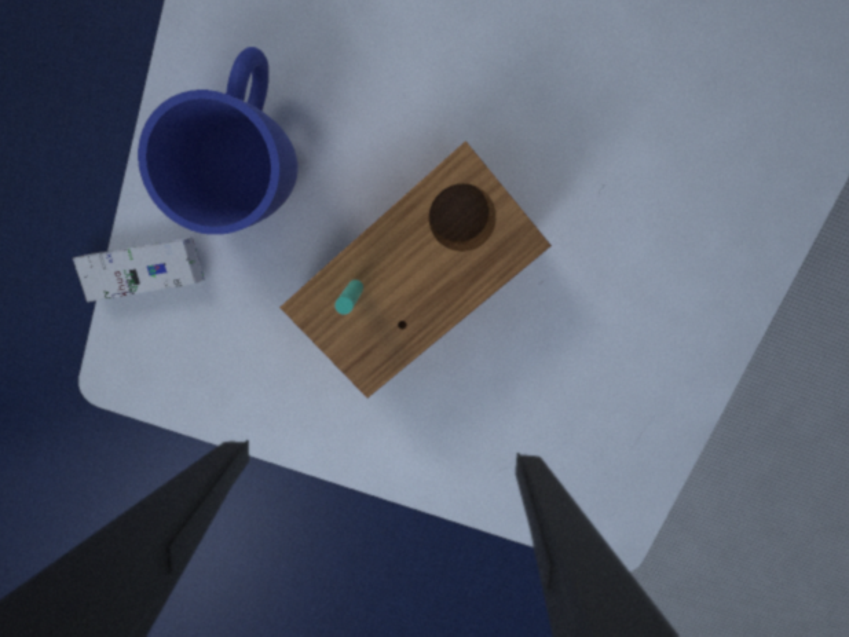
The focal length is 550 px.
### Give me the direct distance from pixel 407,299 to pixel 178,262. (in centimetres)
16 cm

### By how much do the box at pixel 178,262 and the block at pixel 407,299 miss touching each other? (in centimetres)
7 cm

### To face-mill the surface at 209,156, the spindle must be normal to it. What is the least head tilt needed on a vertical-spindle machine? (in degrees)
0 deg

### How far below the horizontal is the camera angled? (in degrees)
75 deg

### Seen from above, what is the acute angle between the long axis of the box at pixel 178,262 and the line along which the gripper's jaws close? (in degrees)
12 deg

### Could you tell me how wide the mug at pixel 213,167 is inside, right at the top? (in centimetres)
7 cm

